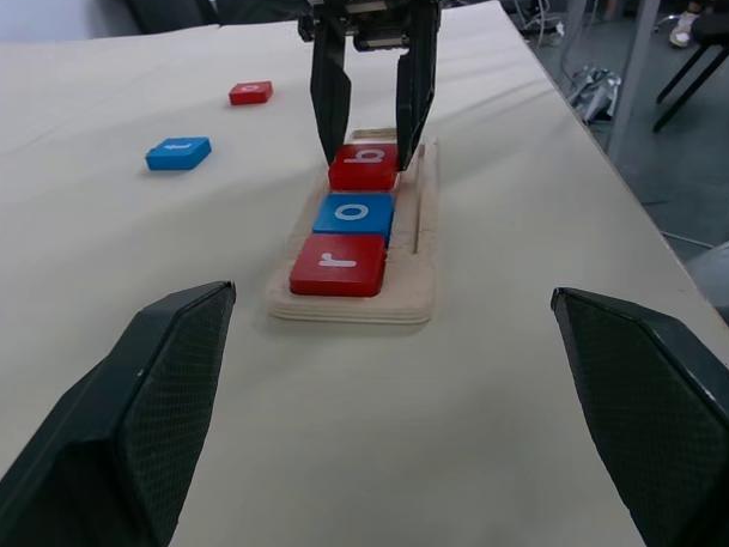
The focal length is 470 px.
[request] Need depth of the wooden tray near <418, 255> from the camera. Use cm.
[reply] 17.6
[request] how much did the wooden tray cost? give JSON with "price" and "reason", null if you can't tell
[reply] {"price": null, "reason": "the photo doesn't show what it cost"}
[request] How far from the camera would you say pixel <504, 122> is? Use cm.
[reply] 29.2
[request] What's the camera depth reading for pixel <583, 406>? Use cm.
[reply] 9.2
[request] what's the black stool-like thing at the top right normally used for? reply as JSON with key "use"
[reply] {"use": "sitting on"}
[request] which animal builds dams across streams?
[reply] the beaver
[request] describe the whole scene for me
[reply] A pale table holds a small wooden tray with red and blue lettered blocks lined up in it, and two more blocks lie loose on the table. A black two-fingered gripper at the far side is at the farthest block in the tray, while two dark gripper fingers frame the near edge of the view. Past the table there's a grey floor with some cables and a dark stool or chair.
